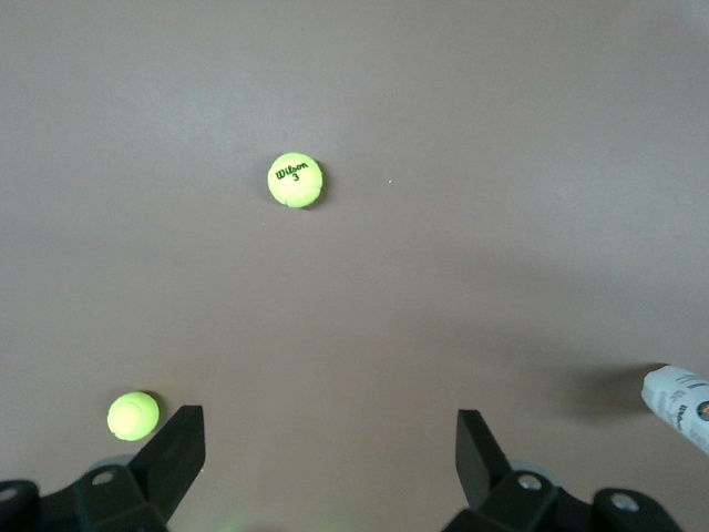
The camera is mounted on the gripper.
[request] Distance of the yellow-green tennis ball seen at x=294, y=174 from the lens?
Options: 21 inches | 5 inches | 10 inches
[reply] 21 inches
